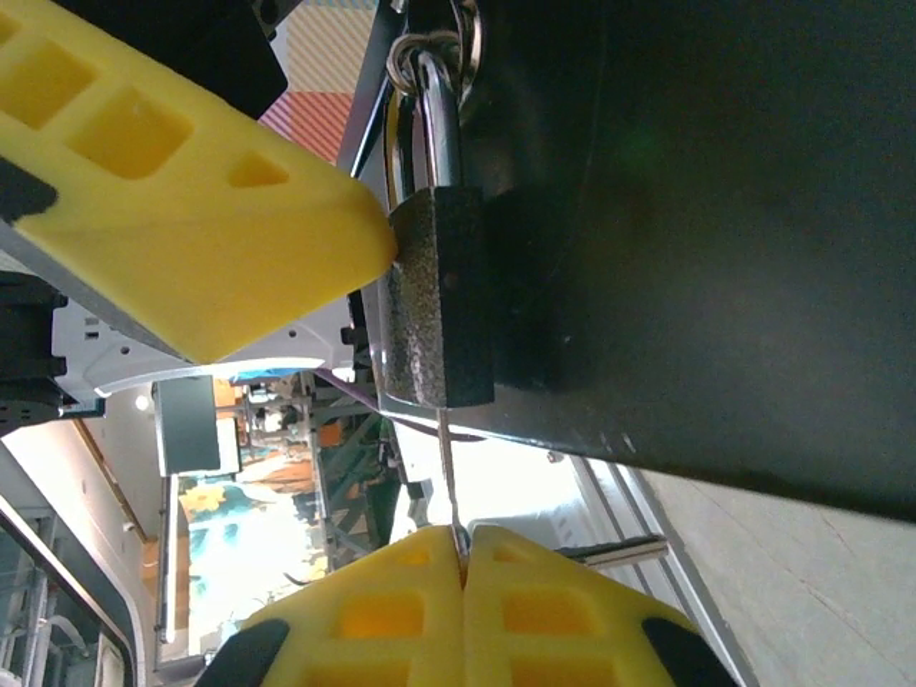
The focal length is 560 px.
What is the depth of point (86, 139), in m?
0.063
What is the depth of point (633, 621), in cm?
6.2
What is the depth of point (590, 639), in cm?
6.0
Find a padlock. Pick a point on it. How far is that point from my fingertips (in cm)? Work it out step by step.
Where the fingertips would meet: pixel (460, 557), depth ≈ 9.3 cm
Padlock: pixel (437, 328), depth ≈ 8.1 cm
Ahead = object depth - fingertip depth = 8.1 - 9.3 = -1.2 cm
Right of the fingertips ≈ -0.4 cm
Down from the fingertips ≈ -3.7 cm
Total distance = √(ahead² + right² + down²) = √((-1.2)² + (-0.4)² + (-3.7)²) = 3.9 cm
